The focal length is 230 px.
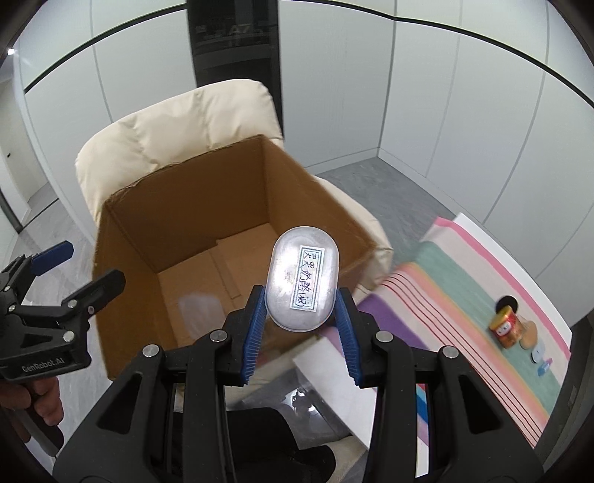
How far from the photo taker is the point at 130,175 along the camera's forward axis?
1.277 ft

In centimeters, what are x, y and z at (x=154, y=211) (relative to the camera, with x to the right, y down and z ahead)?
(-24.3, -3.6, 33.1)

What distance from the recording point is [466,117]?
2.646 feet

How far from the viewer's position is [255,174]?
0.406m

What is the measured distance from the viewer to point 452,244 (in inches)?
16.64

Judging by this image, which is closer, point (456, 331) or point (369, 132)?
point (456, 331)

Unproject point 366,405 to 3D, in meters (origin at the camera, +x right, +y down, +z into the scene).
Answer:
(0.095, 0.239, 0.240)

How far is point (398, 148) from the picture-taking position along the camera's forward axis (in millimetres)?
1340

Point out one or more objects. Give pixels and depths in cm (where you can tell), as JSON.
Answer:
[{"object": "striped cloth", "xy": [445, 297], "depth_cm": 34.2}, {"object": "black round lid", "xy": [506, 302]}, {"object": "cream padded chair", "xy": [185, 119], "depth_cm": 43.4}, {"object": "oval clear container", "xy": [303, 277]}]

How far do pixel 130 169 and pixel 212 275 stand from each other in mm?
299

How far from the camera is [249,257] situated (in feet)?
1.476

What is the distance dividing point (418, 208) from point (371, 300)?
103.2 cm

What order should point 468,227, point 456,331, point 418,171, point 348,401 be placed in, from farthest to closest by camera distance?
point 418,171 → point 468,227 → point 456,331 → point 348,401

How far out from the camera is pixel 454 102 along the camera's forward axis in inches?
32.56

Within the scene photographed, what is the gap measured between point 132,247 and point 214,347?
37.9 cm

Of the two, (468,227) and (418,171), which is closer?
(468,227)

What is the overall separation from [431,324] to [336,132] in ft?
3.877

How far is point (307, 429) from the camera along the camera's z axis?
374 millimetres
